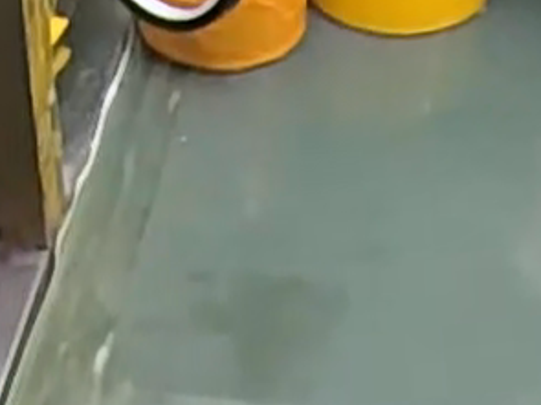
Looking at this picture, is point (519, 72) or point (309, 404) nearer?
point (309, 404)

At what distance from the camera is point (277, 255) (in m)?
0.549

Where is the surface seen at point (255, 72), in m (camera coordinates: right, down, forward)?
(-0.007, -0.063, 0.650)

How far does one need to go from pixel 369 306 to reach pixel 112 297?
0.337ft

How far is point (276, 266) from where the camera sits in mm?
544

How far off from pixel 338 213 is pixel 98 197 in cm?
10.4

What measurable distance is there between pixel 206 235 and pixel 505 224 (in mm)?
133

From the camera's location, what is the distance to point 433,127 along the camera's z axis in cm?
66.4

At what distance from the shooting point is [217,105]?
0.626 metres

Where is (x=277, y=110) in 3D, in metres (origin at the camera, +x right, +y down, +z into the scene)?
(0.003, -0.044, 0.641)

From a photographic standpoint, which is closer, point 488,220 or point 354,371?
point 354,371

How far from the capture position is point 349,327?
0.522 m

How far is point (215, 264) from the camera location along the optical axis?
540 millimetres

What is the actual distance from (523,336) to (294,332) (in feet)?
0.303

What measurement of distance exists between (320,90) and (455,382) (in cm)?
20.6

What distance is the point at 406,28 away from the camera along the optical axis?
2.153ft

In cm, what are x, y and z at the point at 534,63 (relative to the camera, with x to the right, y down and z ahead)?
(13.3, -7.0, 68.5)

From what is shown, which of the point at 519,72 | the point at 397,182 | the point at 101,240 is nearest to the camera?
the point at 101,240

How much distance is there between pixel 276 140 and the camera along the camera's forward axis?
0.620 meters

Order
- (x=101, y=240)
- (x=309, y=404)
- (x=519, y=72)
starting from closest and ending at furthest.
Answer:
(x=309, y=404) < (x=101, y=240) < (x=519, y=72)

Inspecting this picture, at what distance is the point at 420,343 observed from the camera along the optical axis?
1.710 feet

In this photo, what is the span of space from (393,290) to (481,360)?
0.154 ft
